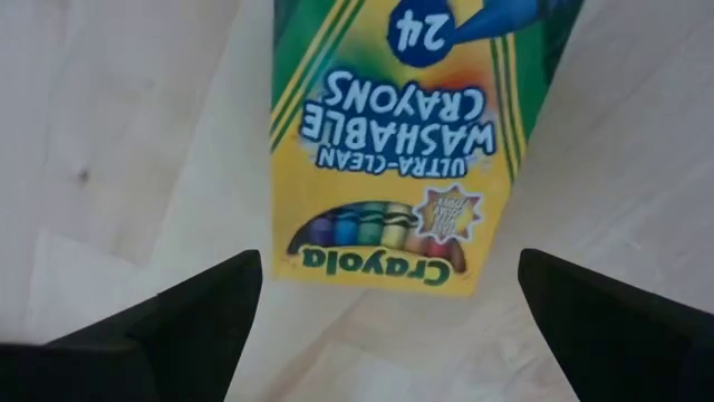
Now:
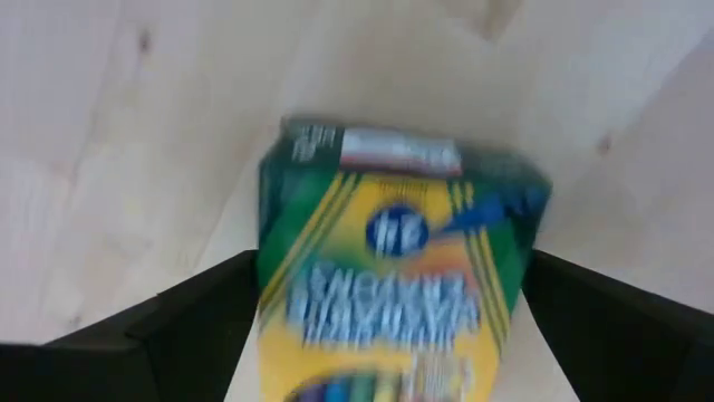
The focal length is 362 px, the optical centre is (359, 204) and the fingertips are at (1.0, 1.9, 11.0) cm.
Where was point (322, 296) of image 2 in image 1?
[337, 115]
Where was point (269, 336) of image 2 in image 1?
[281, 160]
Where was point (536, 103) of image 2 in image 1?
out of view
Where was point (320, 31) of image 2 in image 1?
out of view
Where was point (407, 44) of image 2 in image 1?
out of view
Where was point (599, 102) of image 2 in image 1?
out of view
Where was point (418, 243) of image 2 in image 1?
[441, 50]
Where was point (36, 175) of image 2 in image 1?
out of view
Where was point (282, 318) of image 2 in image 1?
[295, 140]
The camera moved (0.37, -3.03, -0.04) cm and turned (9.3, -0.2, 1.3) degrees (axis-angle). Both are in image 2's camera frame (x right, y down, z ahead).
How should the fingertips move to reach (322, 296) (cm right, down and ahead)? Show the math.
Same point in image 1: (337, 115)
Lens distortion: small
Without the rotation = (337, 115) rotated by (-9.3, 0.2, -1.3) degrees = (338, 176)
Parallax in y = 176 − 296 = -120 px
Pixels from centre = 176 − 204 = -28 px
Depth = (focal length × move down − pixels from centre × move ahead) ÷ parallax = (362 × (-3.03) − (-28) × (-0.04)) ÷ (-120) = (-1096.86 − 1.12) ÷ (-120) = -1097.98 ÷ (-120) = 9.1 cm
Right of the camera = (x − centre x) × depth ÷ focal length = (322 − 359) × 9.1 ÷ 362 = -0.9 cm
Down from the camera = (y − centre y) × depth ÷ focal length = (296 − 204) × 9.1 ÷ 362 = 2.3 cm
Offset = (right, down, depth) − fingertips = (-0.9, 2.3, 9.1) − (1.0, 1.9, 11.0) = (-1.9, 0.4, -1.9) cm
Between the fingers? yes
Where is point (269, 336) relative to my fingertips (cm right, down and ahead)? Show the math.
Same point in image 1: (281, 160)
Lens distortion: small
Without the rotation = (281, 160) rotated by (-9.3, 0.2, -1.3) degrees = (282, 221)
Parallax in y = 221 − 336 = -115 px
Pixels from centre = 221 − 204 = 17 px
Depth = (focal length × move down − pixels from centre × move ahead) ÷ parallax = (362 × (-3.03) − 17 × (-0.04)) ÷ (-115) = (-1096.86 − (-0.68)) ÷ (-115) = -1096.18 ÷ (-115) = 9.5 cm
Right of the camera = (x − centre x) × depth ÷ focal length = (269 − 359) × 9.5 ÷ 362 = -2.4 cm
Down from the camera = (y − centre y) × depth ÷ focal length = (336 − 204) × 9.5 ÷ 362 = 3.5 cm
Offset = (right, down, depth) − fingertips = (-2.4, 3.5, 9.5) − (1.0, 1.9, 11.0) = (-3.4, 1.6, -1.5) cm
Between the fingers? maybe
